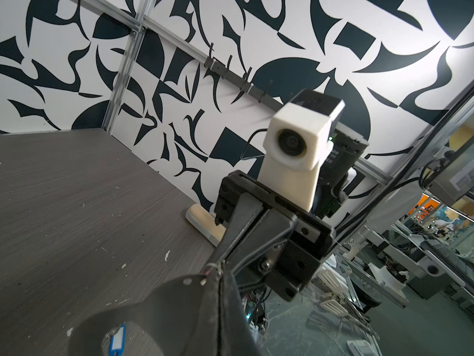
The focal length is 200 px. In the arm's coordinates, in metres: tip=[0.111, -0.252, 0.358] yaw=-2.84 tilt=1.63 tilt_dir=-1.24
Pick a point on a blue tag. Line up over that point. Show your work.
Blue tag: pixel (115, 339)
Going straight down, the gripper lands at: (216, 285)
Offset right in the image ≈ -0.008 m
Offset up in the image ≈ 0.143 m (as if seen from straight overhead; perspective puts the point's pixel below the landing spot)
Image right, in the arm's axes = (cos(yaw), sin(yaw)) = (cos(-2.84), sin(-2.84)) = (-0.955, -0.297)
Image up, in the arm's axes = (-sin(yaw), cos(yaw)) = (0.297, -0.955)
Move = offset right × image right + offset up × image up = -0.008 × (-0.955, -0.297) + 0.143 × (0.297, -0.955) = (0.050, -0.134) m
Target = tip + move = (0.111, -0.252) + (0.050, -0.134) = (0.161, -0.386) m
Distance to move = √(0.050² + (-0.134)²) = 0.143 m
Lined up before moving (within 0.02 m)? 0.143 ≥ 0.02, so no
